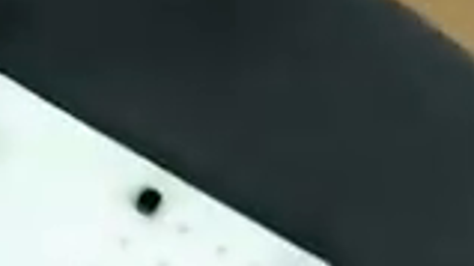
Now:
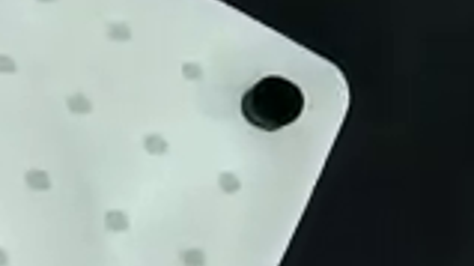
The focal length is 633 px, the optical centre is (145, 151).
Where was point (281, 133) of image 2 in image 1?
out of view
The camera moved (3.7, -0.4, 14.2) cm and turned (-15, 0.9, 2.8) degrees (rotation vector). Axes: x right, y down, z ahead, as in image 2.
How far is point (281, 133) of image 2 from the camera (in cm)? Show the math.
In image 1: out of view, so can't triangulate
Depth ≈ 15.1 cm
